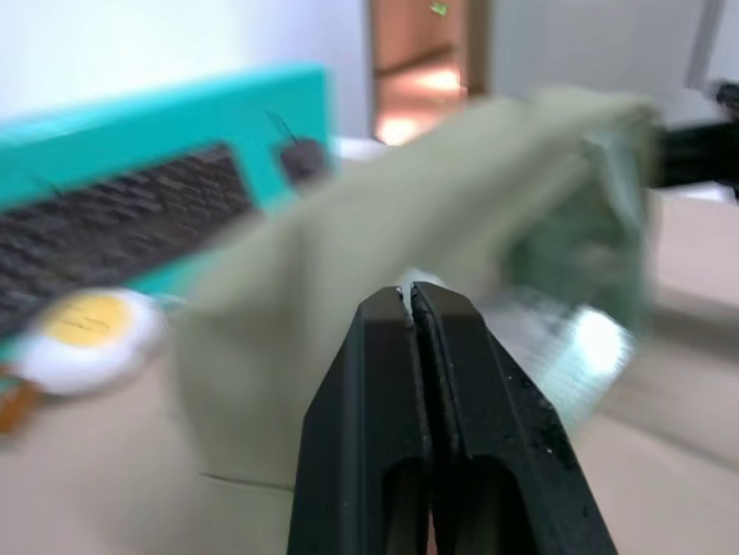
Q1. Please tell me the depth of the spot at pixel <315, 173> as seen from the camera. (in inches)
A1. Looking through the camera, the spot at pixel <315, 173> is about 18.6 inches away.

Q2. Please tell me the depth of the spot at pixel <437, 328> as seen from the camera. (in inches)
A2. Looking through the camera, the spot at pixel <437, 328> is about 3.0 inches away.

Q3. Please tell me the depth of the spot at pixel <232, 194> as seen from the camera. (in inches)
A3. Looking through the camera, the spot at pixel <232, 194> is about 16.3 inches away.

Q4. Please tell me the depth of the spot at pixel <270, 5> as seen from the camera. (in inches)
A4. Looking through the camera, the spot at pixel <270, 5> is about 34.4 inches away.

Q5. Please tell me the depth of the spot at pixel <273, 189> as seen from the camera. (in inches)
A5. Looking through the camera, the spot at pixel <273, 189> is about 17.4 inches away.

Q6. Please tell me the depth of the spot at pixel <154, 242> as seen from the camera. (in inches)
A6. Looking through the camera, the spot at pixel <154, 242> is about 14.7 inches away.

